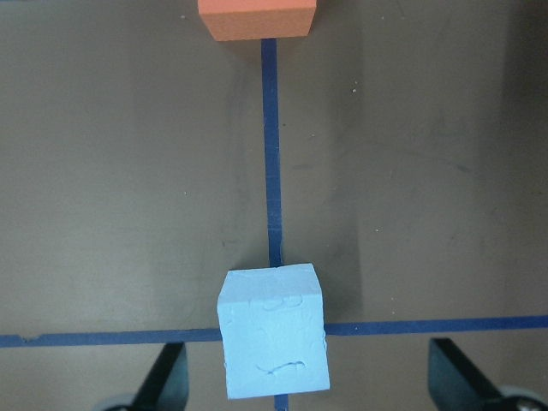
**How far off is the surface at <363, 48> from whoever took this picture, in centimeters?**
about 25.4 centimeters

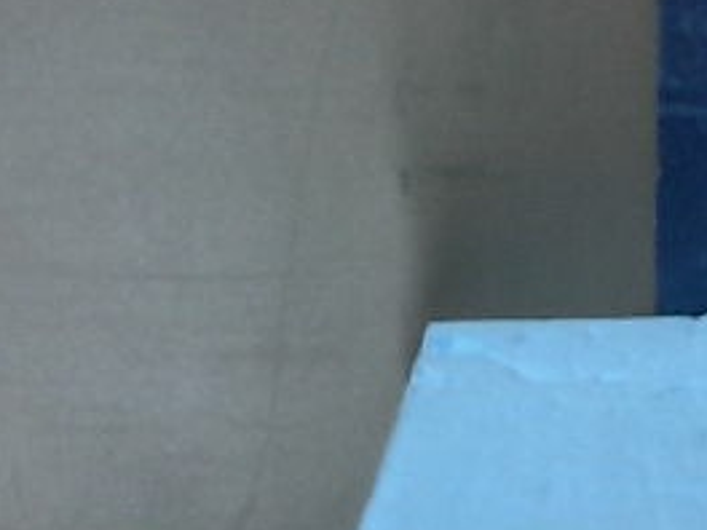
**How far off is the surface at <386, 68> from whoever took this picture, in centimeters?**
about 14.9 centimeters

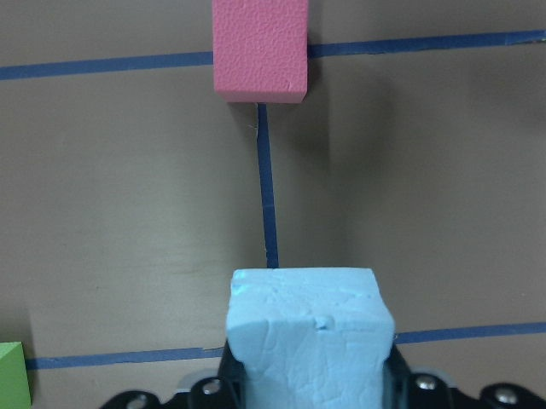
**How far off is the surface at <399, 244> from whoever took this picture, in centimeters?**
about 32.5 centimeters

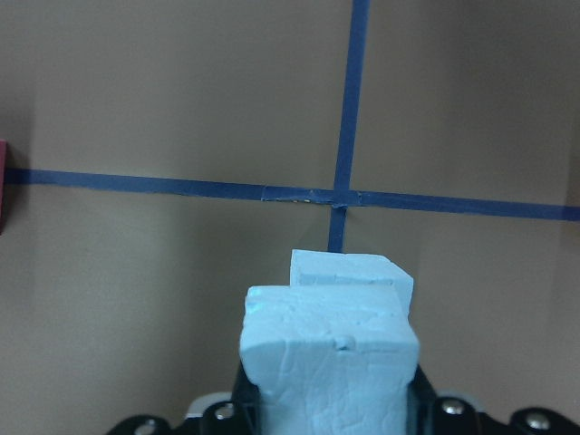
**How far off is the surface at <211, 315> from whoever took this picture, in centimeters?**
about 27.5 centimeters

